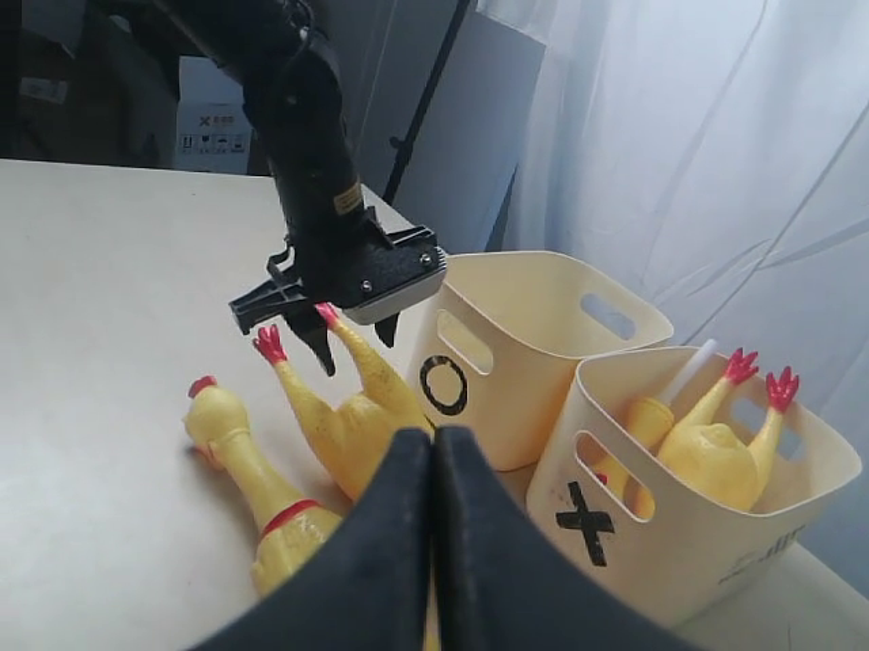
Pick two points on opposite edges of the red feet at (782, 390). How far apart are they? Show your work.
Physical size ≈ 4.0 cm
Edge pixels: (782, 372), (782, 412)
Size in the image = 412 − 372 = 40 px
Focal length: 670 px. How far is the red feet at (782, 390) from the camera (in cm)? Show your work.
Depth = focal length × physical size / size in the image = 670 × 4.0 / 40 = 67.0 cm
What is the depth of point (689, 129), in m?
0.907
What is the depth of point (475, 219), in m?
1.422
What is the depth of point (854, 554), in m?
0.770
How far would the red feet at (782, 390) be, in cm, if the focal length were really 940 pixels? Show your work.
Depth = focal length × physical size / size in the image = 940 × 4.0 / 40 = 94.0 cm
